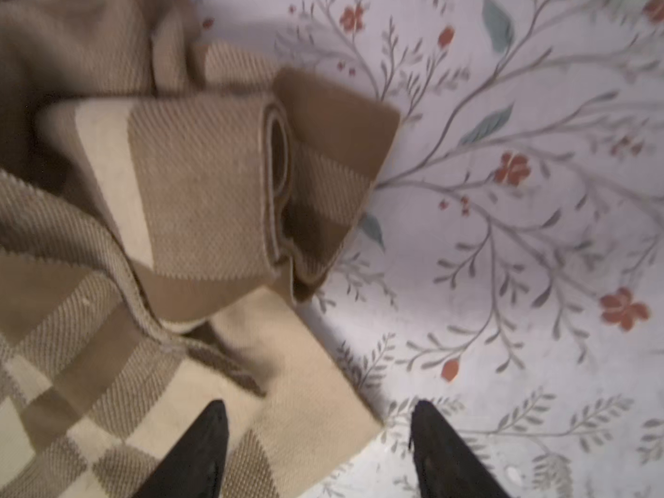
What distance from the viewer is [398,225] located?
6.35 inches

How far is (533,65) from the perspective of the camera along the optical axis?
15.2 centimetres

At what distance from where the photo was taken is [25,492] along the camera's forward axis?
17.7 cm

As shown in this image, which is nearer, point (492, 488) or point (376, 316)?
point (492, 488)

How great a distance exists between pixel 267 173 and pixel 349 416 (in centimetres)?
12.2

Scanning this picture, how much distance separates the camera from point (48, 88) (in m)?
0.14

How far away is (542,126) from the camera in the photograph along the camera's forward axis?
152 mm

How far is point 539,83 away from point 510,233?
0.07m

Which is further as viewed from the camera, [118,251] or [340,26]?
[340,26]

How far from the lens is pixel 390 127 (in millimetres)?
141

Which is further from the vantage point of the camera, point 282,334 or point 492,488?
point 282,334

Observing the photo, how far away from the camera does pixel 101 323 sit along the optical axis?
144 mm

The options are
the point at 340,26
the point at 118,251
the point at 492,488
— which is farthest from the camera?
the point at 340,26

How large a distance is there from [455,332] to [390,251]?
4.8 cm

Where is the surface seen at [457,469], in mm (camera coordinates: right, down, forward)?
(27, 44, 70)

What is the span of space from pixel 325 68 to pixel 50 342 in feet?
0.60

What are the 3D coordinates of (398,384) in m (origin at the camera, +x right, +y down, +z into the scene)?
(0.033, 0.063, 0.162)

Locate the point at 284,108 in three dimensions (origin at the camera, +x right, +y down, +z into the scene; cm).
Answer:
(-2.0, -5.4, 12.9)

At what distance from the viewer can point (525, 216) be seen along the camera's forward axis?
0.15 m

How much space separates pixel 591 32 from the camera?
0.488ft

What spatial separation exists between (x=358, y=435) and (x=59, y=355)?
14.7cm

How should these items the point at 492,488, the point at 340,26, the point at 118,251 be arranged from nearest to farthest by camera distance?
the point at 492,488
the point at 118,251
the point at 340,26

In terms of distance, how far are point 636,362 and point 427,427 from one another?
129 millimetres
